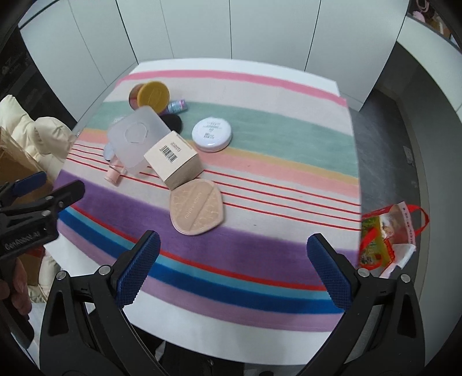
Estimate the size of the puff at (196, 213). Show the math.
Real span ~ 6.3 cm
Edges: (191, 180), (200, 233)
Span in pixels = sqrt((200 - 191)**2 + (233 - 180)**2) = 54 px
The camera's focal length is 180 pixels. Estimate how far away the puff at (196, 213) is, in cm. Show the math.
Distance from the camera = focal length * real span / span in pixels = 180 * 6.3 / 54 = 21.0 cm
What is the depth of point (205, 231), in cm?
20.2
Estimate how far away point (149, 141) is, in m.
0.212
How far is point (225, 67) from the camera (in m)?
0.339
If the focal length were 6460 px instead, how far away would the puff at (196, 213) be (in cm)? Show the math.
Distance from the camera = focal length * real span / span in pixels = 6460 * 6.3 / 54 = 753.7 cm
